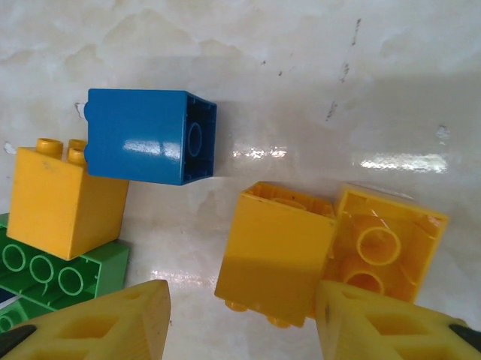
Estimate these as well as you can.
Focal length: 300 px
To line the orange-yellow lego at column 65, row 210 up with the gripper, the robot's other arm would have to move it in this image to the right.
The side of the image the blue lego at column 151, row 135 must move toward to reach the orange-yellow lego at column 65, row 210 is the left.
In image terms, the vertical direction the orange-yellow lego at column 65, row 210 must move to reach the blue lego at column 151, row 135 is up.
